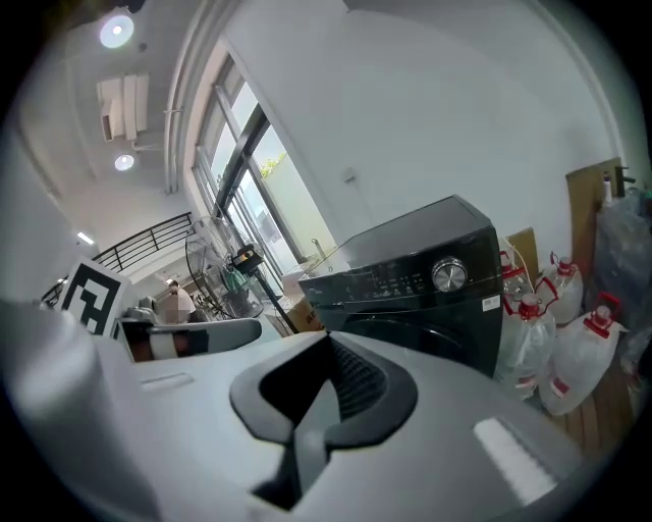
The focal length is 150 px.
The distance from the camera to point <425, 199> is 0.80 m.
In this image, the depth of point <424, 239> is roughly 0.30 m.
Taking depth into account, point <220, 216> and point <279, 269> are 2.03 m apart.
